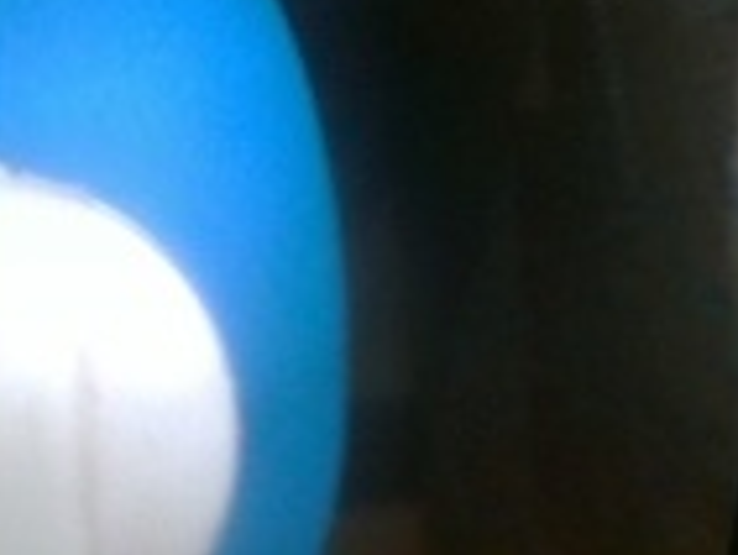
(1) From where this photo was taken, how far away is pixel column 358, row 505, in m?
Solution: From where the picture was taken, pixel column 358, row 505 is about 0.268 m away.
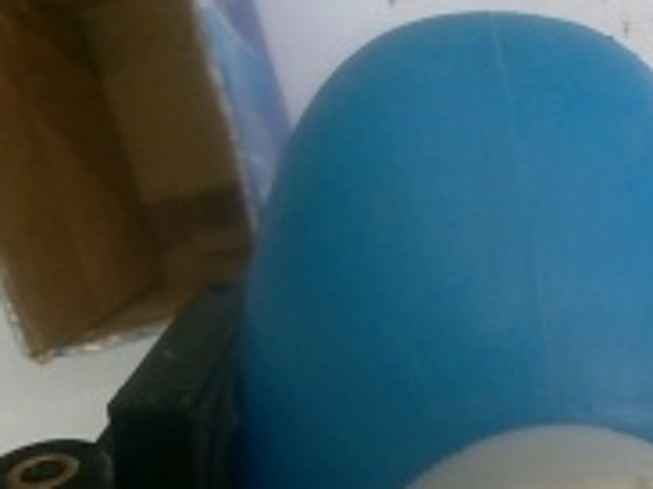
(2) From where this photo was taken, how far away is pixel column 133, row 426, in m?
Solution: From where the picture was taken, pixel column 133, row 426 is about 0.075 m away.
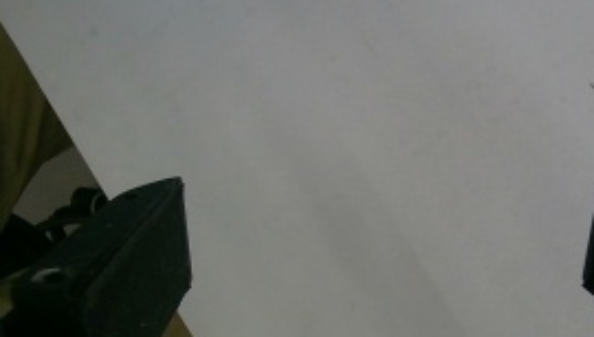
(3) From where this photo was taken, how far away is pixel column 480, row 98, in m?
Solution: From where the picture was taken, pixel column 480, row 98 is about 0.239 m away.
